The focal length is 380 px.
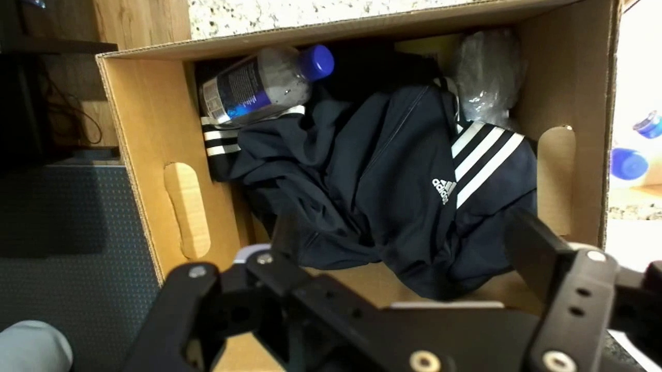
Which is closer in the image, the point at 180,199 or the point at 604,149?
the point at 604,149

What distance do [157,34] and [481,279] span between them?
1404 millimetres

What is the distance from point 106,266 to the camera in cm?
166.8

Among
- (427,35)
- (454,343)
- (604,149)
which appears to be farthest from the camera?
(427,35)

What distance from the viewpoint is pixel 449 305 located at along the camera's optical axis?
17.76 inches

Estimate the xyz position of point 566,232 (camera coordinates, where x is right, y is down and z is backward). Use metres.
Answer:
(0.218, 0.043, -0.355)

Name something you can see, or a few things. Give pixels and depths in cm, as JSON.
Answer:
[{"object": "blue-capped bottle", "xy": [263, 86], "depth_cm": 38.0}, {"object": "dark striped garment", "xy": [382, 171], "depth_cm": 41.7}]

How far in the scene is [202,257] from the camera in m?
0.41

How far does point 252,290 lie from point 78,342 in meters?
2.21

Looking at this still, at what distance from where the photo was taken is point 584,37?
296 millimetres

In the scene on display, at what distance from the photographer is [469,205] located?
40.8 centimetres

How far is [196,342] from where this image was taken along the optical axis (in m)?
0.09

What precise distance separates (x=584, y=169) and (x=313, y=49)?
10.21 inches

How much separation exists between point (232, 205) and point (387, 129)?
253 mm

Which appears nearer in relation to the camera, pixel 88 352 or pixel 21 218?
pixel 21 218

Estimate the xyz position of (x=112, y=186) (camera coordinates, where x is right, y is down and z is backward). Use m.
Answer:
(-0.904, -0.001, -1.549)

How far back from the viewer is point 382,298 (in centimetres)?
47.7

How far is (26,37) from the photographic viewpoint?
3.377ft
